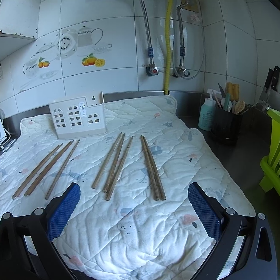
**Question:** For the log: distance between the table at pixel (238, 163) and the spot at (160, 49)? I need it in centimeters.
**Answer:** about 52.8 centimeters

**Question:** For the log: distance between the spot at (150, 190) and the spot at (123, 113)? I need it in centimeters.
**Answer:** about 39.5 centimeters

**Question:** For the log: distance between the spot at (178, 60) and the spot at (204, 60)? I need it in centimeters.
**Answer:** about 14.6 centimeters

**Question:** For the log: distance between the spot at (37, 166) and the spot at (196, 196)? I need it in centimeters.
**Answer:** about 39.6 centimeters

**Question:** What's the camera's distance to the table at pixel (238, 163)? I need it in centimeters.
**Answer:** about 29.8 centimeters

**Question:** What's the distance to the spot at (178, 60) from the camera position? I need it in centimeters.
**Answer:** about 49.5 centimeters

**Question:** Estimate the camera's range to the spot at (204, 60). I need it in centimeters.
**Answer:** about 50.8 centimeters

